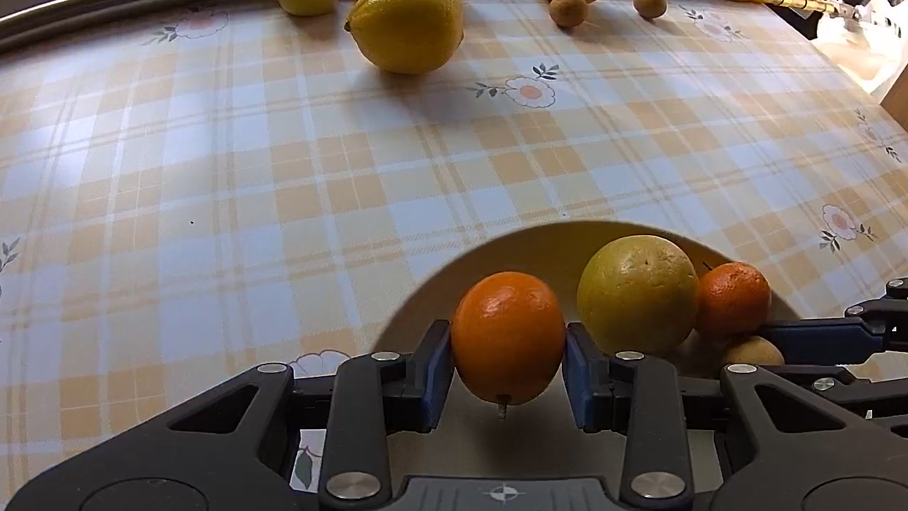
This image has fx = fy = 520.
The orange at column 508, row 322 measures 0.03m across.
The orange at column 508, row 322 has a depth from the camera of 0.12m.
